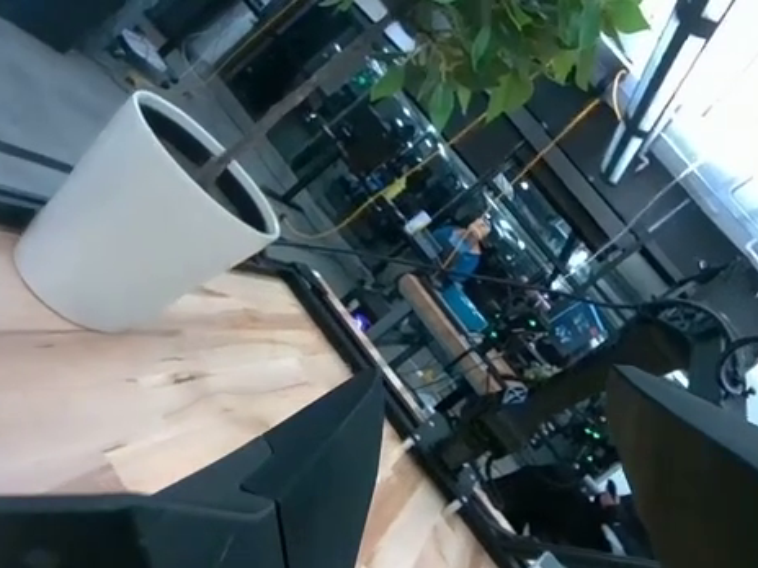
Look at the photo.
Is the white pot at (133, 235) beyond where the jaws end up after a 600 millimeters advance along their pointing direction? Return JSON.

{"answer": false}

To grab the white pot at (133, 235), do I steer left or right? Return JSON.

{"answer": "left"}

